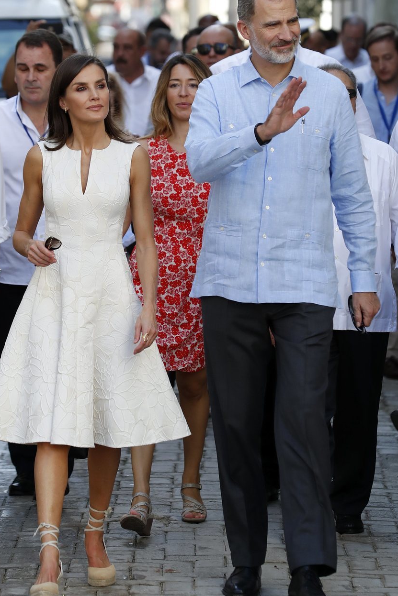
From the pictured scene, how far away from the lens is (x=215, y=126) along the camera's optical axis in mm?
8684

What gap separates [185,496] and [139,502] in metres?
0.63

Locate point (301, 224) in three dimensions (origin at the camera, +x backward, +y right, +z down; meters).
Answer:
(-8.56, 0.39, -0.28)

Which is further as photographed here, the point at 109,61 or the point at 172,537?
the point at 109,61

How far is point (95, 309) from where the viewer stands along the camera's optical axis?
29.8 ft

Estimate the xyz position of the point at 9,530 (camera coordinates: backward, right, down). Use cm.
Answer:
(-1043, -87, 107)

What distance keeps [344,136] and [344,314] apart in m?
1.65

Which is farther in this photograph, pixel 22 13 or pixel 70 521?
pixel 22 13

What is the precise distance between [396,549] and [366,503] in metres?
0.53

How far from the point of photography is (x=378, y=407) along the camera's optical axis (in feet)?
34.4

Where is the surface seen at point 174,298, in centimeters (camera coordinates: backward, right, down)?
(-1129, -12, 0)

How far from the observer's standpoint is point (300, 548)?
834cm

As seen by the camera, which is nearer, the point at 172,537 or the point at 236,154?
the point at 236,154

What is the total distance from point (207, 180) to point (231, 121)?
30cm

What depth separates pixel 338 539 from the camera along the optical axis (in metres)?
10.3

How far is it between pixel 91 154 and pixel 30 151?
256 mm

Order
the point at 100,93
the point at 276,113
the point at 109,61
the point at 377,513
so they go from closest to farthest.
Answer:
1. the point at 276,113
2. the point at 100,93
3. the point at 377,513
4. the point at 109,61

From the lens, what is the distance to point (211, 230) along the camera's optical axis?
346 inches

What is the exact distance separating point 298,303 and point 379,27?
11.0 metres

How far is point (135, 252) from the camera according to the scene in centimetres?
973

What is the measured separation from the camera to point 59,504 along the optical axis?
345 inches

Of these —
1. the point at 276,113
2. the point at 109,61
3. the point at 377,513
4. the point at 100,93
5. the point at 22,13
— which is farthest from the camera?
the point at 109,61

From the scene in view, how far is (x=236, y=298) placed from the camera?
8.59 m
